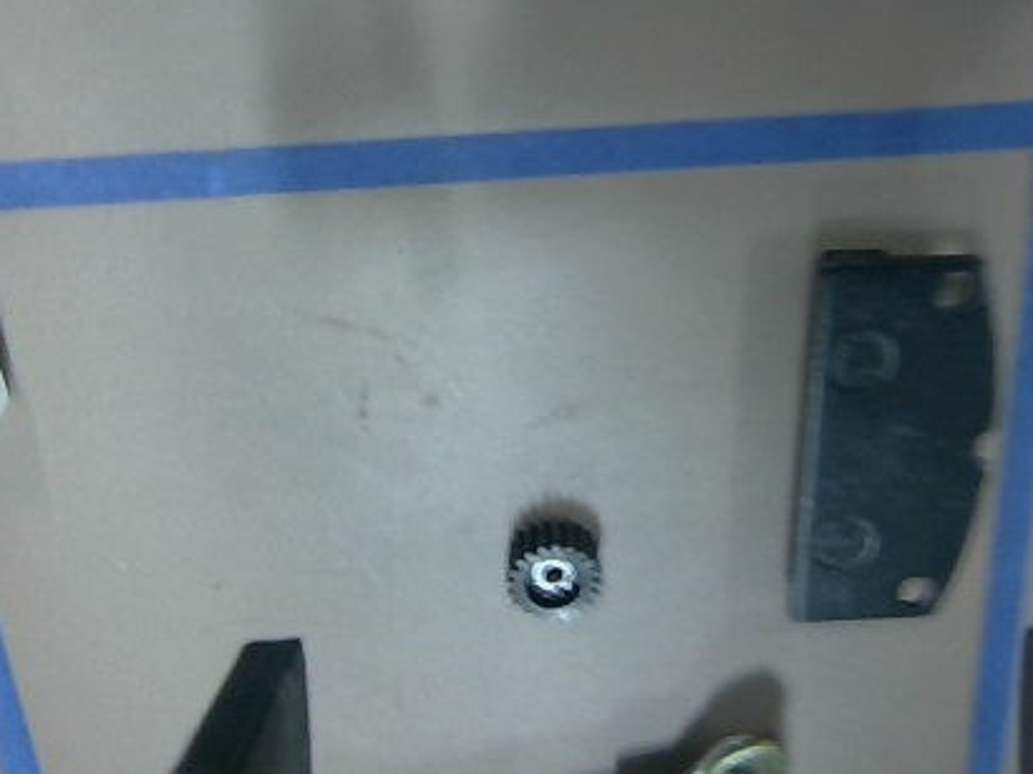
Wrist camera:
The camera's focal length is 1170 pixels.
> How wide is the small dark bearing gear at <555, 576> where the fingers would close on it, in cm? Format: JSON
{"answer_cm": 2.2}
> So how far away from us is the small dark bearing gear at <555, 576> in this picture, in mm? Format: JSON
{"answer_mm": 276}
